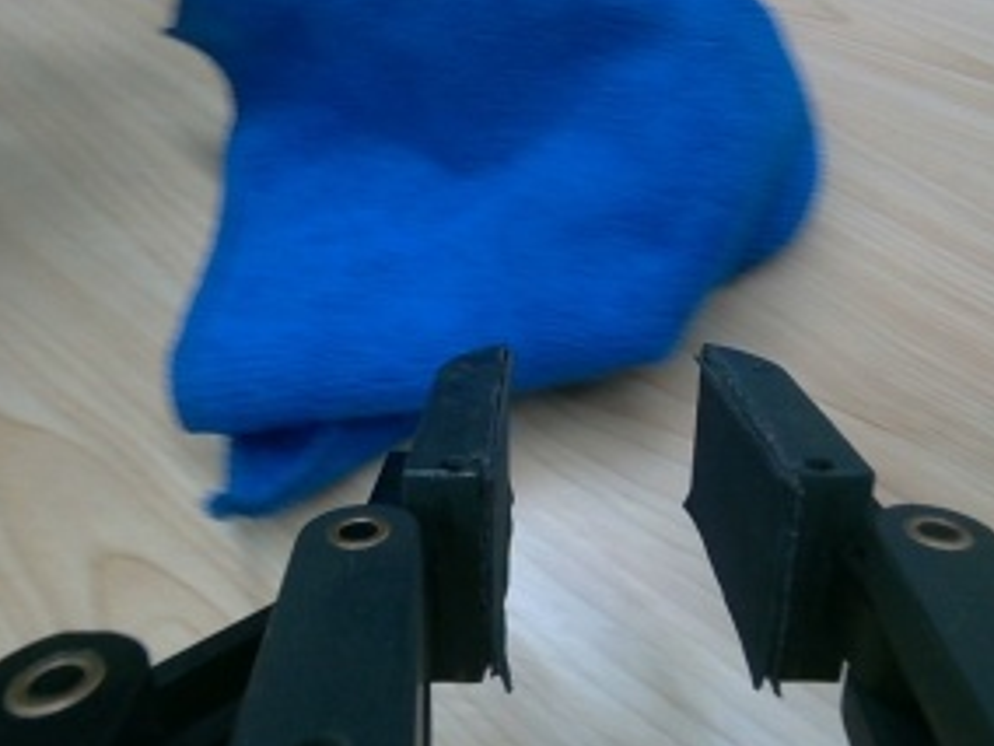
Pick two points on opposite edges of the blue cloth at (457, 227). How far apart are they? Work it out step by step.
Physical size ≈ 14.4 cm
Edges: (218, 227), (792, 227)
Size in pixels = 792 - 218 = 574 px
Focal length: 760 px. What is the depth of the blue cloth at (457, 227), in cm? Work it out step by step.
Depth = focal length · physical size / size in pixels = 760 · 14.4 / 574 = 19.1 cm
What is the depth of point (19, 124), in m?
0.254
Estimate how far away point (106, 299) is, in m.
0.202
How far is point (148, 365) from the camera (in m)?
0.187
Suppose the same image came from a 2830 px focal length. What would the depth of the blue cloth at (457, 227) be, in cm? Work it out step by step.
Depth = focal length · physical size / size in pixels = 2830 · 14.4 / 574 = 71.0 cm
